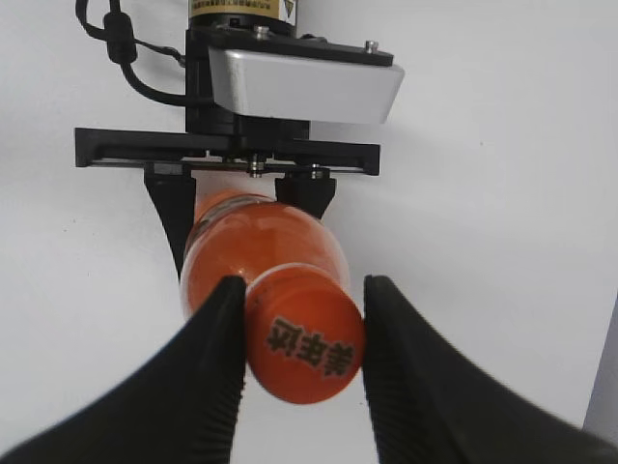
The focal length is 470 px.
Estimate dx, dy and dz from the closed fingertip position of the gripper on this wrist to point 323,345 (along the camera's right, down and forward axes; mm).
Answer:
(4, 5, -12)

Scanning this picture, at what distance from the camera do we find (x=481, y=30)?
37.3 centimetres

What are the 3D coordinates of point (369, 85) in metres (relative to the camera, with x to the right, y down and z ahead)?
(0.022, -0.049, 0.180)

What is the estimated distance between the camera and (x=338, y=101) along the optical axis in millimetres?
179

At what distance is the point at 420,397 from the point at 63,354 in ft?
1.021

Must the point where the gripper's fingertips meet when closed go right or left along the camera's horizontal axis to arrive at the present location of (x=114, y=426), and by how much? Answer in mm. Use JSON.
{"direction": "left", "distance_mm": 25}

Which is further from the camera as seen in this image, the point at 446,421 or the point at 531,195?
the point at 531,195

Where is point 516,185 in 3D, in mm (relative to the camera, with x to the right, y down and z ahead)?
(167, -24, 389)

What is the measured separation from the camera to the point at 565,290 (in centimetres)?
40.6

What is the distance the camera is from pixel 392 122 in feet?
1.185

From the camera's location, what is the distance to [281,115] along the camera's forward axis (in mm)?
174

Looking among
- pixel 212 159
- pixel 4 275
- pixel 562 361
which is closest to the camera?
pixel 212 159

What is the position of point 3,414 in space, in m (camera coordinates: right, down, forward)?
(-0.200, 0.130, 0.309)

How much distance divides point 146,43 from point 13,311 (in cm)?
19.2

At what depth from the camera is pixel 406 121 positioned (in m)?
0.364

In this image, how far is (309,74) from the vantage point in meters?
0.171

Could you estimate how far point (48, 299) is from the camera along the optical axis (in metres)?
0.312

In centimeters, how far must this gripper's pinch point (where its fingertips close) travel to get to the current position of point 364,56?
10.5

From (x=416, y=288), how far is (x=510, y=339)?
97 mm

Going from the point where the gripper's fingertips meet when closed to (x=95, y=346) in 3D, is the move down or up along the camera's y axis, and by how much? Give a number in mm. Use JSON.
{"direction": "down", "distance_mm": 63}

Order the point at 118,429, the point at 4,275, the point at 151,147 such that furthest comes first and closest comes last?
the point at 4,275
the point at 151,147
the point at 118,429

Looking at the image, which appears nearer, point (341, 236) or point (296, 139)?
point (296, 139)

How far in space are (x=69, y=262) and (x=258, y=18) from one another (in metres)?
0.203

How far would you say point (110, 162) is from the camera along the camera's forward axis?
0.232m

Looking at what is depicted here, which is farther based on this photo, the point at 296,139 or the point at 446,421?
the point at 296,139

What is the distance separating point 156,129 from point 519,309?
1.046ft

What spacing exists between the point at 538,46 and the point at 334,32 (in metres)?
0.170
